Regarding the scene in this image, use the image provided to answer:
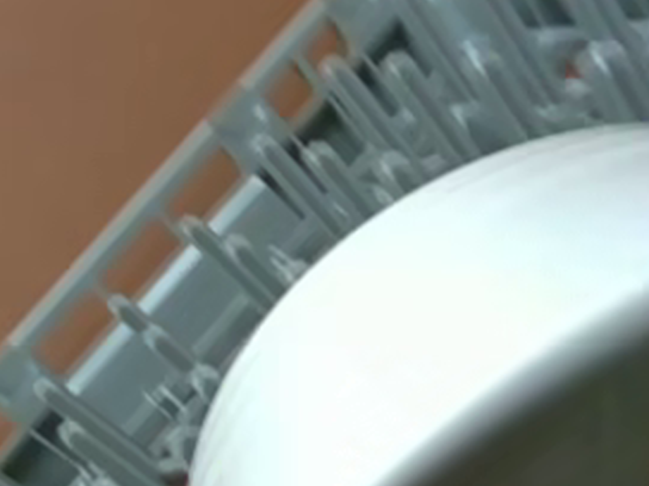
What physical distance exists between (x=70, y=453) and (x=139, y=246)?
0.119m

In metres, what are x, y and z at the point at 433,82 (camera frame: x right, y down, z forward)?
(0.057, -0.088, 0.456)

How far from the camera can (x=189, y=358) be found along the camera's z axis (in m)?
0.398

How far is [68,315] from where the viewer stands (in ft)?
1.312

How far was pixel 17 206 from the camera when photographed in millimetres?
540

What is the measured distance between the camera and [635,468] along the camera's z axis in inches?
5.13

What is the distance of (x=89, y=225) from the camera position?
569mm

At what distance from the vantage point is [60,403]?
1.267ft

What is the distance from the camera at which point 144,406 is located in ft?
1.305

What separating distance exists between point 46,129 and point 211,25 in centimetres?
14.8

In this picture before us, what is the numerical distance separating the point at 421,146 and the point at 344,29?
8.2 cm

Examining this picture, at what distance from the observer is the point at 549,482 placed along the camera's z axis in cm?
12.7

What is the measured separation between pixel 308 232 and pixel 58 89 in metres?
0.236

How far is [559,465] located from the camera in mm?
127

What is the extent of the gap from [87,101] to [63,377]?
23.5 centimetres

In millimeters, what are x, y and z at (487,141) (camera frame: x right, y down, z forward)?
(78, -49, 408)

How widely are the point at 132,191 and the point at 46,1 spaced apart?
147mm

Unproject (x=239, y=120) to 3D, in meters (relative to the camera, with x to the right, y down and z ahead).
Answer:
(-0.048, -0.067, 0.431)
